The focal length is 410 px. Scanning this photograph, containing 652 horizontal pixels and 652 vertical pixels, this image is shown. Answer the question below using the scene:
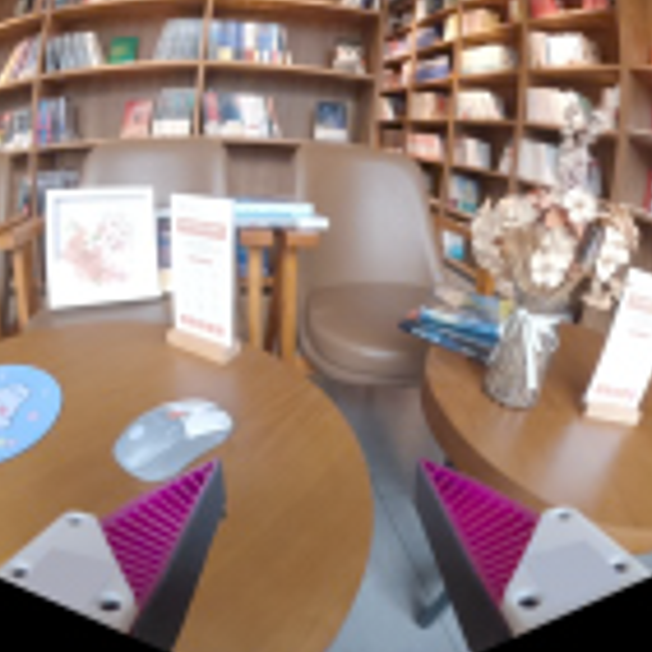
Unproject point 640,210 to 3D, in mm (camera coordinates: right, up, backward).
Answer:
(1507, 536, -1429)

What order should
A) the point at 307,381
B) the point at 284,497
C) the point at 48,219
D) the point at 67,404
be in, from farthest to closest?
1. the point at 48,219
2. the point at 307,381
3. the point at 67,404
4. the point at 284,497

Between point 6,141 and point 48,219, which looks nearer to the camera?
point 48,219

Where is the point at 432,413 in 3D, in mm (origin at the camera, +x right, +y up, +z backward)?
(139, -116, -511)

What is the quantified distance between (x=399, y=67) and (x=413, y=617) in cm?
461.4

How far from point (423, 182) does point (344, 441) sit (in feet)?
3.52

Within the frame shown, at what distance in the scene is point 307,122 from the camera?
2.03m

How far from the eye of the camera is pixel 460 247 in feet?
10.36

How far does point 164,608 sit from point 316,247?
1.11 meters

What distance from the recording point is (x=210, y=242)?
1.585ft

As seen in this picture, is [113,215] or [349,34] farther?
[349,34]

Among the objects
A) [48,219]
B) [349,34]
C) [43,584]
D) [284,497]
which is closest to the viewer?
[43,584]

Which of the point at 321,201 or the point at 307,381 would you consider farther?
the point at 321,201

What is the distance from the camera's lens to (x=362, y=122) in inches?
78.49

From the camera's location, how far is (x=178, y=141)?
1031mm

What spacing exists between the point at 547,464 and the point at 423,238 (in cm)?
96.9

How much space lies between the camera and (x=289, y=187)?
2.17 metres

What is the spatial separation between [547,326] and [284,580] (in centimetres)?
39.9

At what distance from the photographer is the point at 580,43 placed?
4.838ft

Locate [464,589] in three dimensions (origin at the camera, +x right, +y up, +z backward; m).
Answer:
(0.037, -0.070, -0.085)

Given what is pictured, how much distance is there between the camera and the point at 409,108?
3510 mm

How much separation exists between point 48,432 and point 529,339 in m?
0.56

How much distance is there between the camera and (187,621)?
0.688ft
